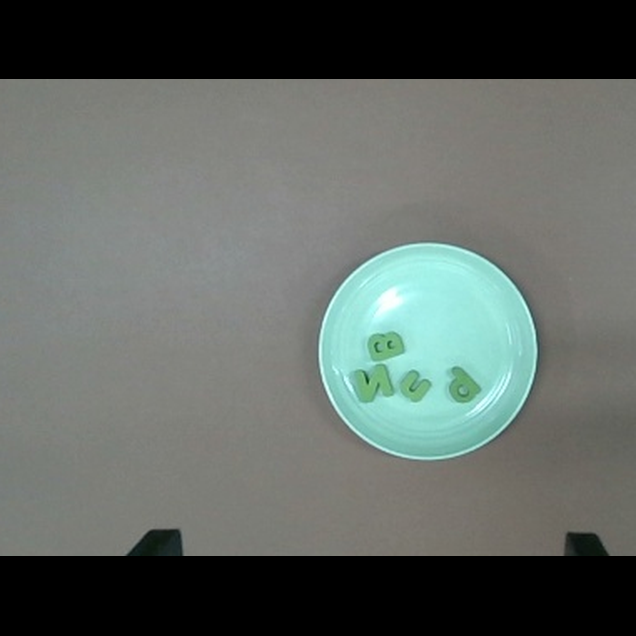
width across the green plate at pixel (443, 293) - 20.0 cm
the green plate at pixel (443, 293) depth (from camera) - 61.3 cm
